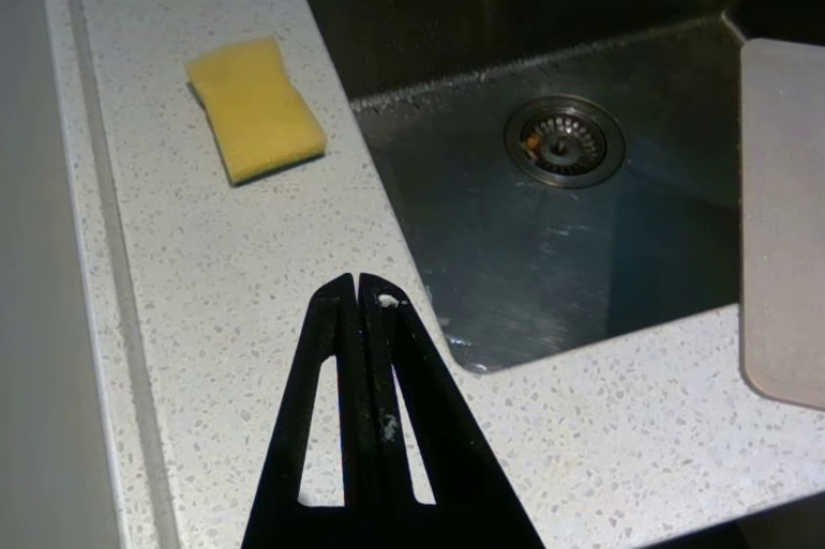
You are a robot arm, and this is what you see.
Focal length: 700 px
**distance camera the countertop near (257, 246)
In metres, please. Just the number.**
0.398

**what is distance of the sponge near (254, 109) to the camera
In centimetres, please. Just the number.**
41.9

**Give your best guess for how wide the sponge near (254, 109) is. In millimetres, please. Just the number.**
58

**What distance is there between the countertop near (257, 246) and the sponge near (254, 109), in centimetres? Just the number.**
8.8

